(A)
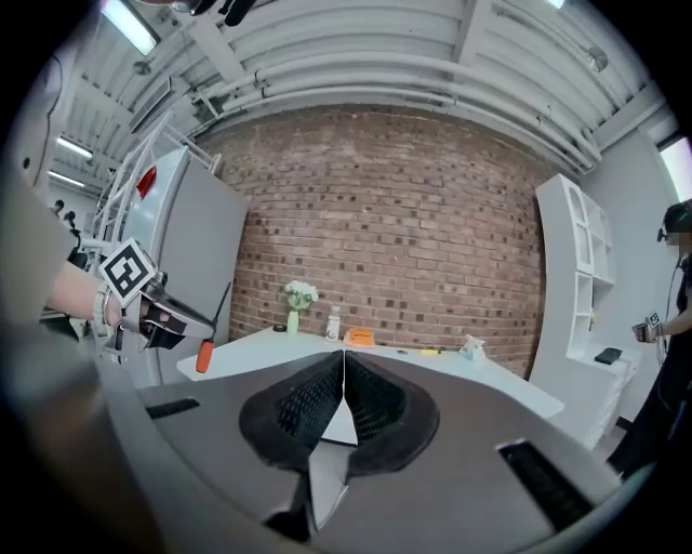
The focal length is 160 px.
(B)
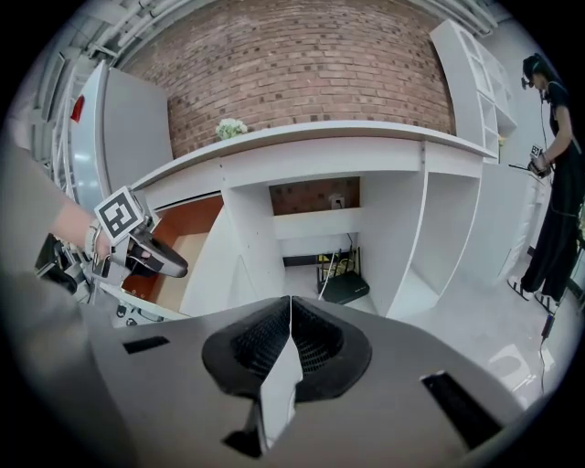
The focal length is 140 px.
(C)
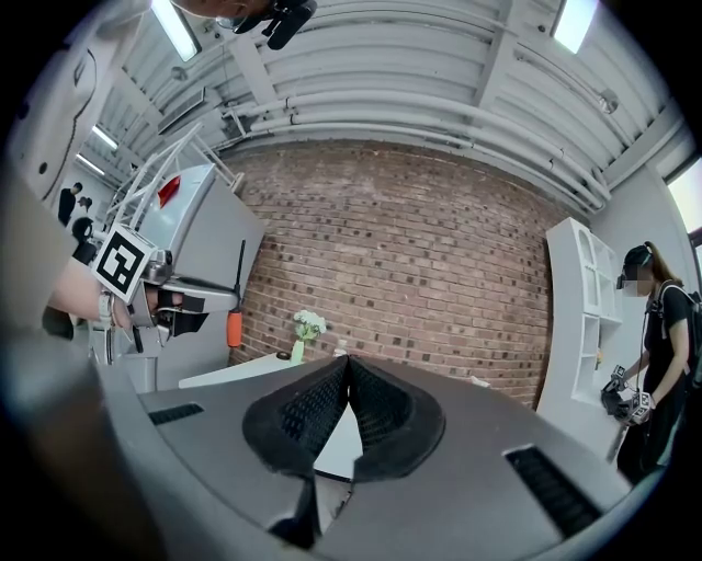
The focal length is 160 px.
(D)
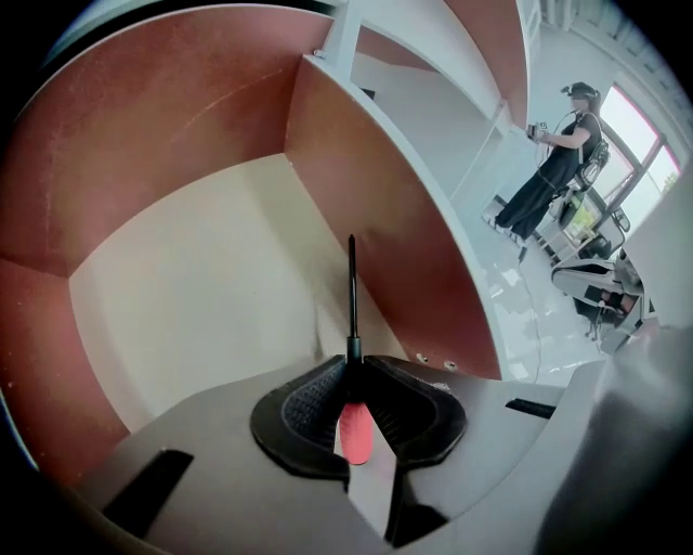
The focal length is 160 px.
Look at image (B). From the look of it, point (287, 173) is 295 millimetres from the camera.
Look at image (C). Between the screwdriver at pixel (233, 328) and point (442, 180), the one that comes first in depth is the screwdriver at pixel (233, 328).
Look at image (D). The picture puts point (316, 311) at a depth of 126 millimetres.
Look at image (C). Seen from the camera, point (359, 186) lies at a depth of 1098 millimetres.
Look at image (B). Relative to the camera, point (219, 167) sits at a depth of 286 millimetres.
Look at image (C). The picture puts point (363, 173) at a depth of 1124 millimetres.
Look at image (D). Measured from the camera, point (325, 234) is 138 millimetres away.
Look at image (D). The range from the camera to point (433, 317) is 99 millimetres.
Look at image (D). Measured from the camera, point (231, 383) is 94 millimetres away.
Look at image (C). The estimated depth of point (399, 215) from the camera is 1013 millimetres.
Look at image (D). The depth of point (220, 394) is 89 millimetres.
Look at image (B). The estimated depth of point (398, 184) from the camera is 381 millimetres.
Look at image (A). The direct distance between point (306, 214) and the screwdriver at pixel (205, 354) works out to 902 millimetres.
